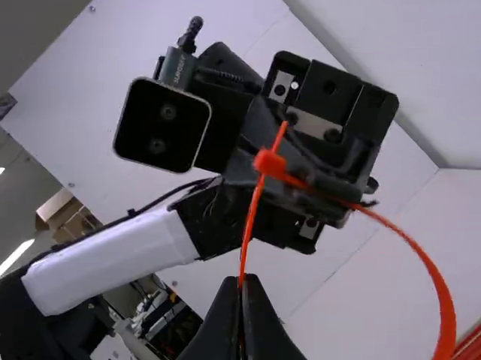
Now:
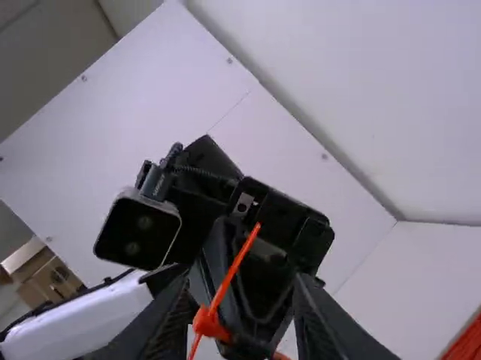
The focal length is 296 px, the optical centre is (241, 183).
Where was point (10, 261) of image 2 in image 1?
[44, 210]
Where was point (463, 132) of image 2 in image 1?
out of view
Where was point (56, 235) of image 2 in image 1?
[77, 181]
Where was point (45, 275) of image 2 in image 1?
[77, 223]
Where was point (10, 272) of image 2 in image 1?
[45, 220]
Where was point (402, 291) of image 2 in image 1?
[443, 241]
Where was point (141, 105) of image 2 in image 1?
[156, 38]
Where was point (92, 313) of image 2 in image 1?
[105, 253]
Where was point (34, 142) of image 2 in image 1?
[45, 83]
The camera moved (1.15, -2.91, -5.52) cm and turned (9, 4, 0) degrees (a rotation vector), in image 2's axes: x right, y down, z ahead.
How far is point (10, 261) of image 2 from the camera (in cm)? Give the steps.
Match in image 1: (44, 210)
Lens distortion: small
Corrected for the turn = (44, 210) rotated by (-9, -4, 0) degrees = (6, 261)
Shift in x = 6 − 10 = -4 px, too small to triangulate
Depth by eye ≈ 256.2 cm
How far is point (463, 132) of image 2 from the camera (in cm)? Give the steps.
Match in image 1: out of view, so can't triangulate
Depth by eye ≈ 51.6 cm
